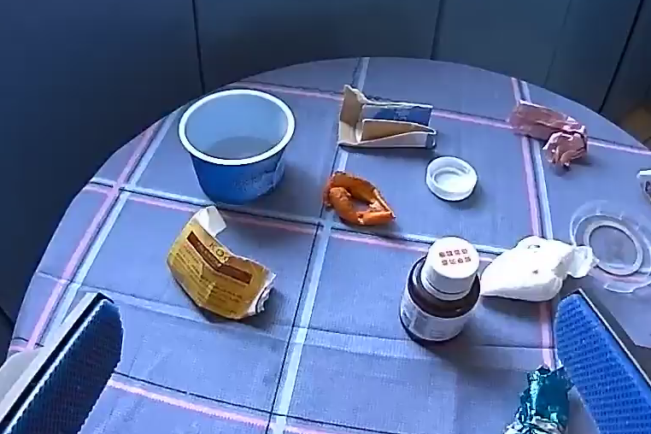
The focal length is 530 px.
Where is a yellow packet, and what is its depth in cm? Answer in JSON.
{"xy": [222, 283], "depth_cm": 31.8}
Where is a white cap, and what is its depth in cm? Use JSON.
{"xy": [450, 263], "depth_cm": 28.3}
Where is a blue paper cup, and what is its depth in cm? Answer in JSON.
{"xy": [237, 132], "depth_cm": 42.1}
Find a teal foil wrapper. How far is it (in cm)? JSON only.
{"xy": [536, 429], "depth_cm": 25.1}
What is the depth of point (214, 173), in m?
0.370
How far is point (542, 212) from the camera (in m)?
0.407
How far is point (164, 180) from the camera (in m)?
0.408
